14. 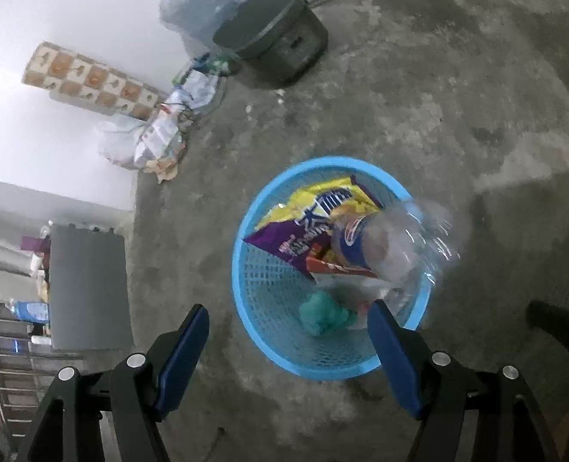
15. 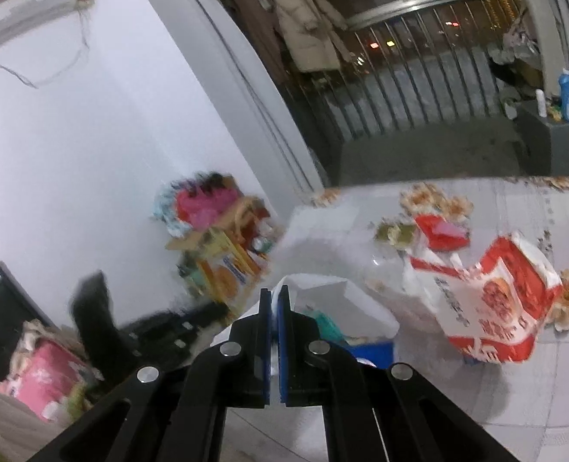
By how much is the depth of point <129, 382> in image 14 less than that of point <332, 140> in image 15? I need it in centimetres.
258.8 cm.
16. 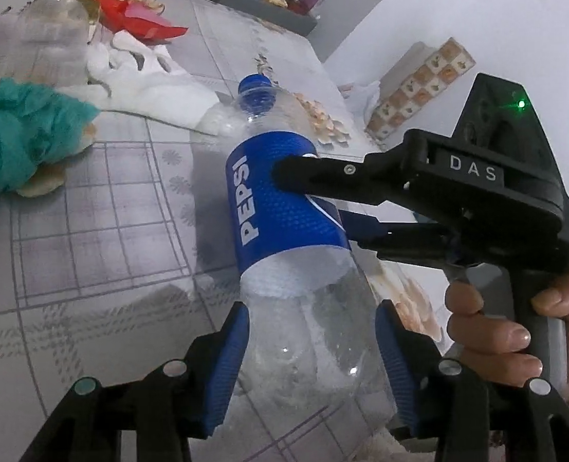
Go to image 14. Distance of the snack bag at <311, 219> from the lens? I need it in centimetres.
32.0 cm.
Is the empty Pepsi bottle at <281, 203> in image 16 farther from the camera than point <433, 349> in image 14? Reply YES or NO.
NO.
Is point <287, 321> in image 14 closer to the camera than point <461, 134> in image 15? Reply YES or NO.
YES.
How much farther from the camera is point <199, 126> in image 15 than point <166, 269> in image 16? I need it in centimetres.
116.1 cm.
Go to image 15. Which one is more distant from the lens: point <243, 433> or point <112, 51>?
Point <112, 51>.
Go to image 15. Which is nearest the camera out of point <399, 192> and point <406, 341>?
Point <406, 341>.
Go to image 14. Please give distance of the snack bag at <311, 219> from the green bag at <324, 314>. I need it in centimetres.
13.3 cm.
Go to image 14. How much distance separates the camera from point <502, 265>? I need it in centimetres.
31.6 cm.
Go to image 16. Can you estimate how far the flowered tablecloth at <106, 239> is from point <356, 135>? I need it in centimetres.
36.5 cm.
